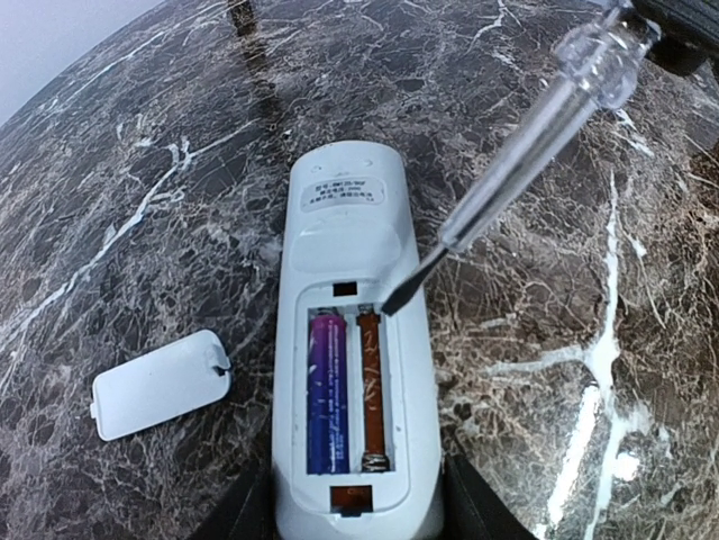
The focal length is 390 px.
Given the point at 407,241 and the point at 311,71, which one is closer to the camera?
the point at 407,241

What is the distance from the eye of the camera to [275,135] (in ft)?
0.643

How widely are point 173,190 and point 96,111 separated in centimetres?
17.1

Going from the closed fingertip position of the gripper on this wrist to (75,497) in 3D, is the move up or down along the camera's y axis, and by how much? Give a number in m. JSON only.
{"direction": "down", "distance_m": 0.033}

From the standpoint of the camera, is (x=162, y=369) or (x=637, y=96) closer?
(x=162, y=369)

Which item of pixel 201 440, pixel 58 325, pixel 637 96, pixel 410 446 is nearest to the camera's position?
pixel 410 446

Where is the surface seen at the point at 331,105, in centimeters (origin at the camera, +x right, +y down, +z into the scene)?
(-1.0, -9.4, 20.5)

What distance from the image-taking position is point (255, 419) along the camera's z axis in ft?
0.389

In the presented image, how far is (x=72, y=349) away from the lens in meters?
0.140

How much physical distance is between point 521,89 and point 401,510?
0.225 meters

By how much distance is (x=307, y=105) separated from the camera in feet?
0.684

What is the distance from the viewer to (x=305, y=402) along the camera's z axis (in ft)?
0.305

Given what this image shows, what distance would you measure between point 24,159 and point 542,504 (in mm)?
414

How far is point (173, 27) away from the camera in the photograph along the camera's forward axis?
0.343 m

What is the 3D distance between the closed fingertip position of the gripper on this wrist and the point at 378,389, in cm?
2.5

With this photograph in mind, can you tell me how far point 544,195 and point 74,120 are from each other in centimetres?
35.6

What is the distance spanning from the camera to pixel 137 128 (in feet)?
0.744

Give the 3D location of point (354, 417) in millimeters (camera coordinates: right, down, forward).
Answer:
(1, 36, 91)

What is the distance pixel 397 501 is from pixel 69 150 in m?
0.311

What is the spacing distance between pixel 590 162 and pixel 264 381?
0.179m

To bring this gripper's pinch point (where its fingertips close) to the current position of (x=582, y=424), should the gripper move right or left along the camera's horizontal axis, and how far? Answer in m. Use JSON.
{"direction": "right", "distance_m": 0.073}

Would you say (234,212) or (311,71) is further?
(311,71)

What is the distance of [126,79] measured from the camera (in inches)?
11.14

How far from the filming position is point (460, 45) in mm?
235

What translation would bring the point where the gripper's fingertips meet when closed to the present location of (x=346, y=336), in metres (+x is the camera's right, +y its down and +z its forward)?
(-0.003, -0.037, 0.010)

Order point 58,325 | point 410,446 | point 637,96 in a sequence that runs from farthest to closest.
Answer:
point 637,96 → point 58,325 → point 410,446

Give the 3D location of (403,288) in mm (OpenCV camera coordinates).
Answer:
(14, 4, 102)
